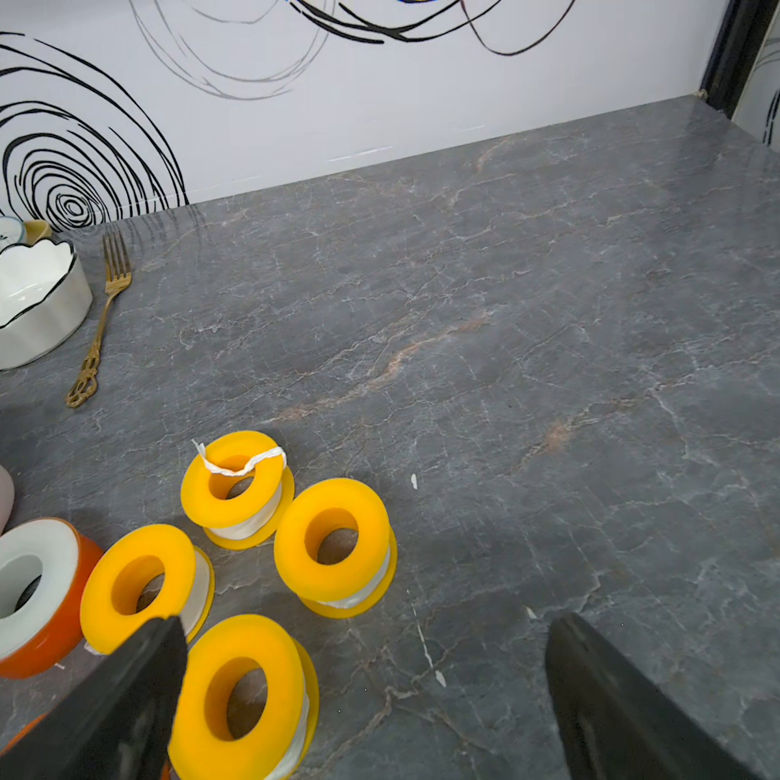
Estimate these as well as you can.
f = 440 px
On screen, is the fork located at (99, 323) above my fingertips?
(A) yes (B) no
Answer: A
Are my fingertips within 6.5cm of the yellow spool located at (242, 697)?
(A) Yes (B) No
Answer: B
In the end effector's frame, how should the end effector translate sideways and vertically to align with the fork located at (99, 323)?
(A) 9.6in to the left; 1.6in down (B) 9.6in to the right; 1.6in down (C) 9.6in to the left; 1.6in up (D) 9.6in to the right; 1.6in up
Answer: A
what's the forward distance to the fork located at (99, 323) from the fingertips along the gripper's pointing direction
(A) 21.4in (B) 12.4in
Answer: B
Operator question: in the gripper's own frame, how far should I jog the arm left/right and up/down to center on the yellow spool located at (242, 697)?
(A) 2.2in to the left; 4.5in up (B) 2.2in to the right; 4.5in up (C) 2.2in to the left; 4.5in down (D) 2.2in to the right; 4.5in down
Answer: C
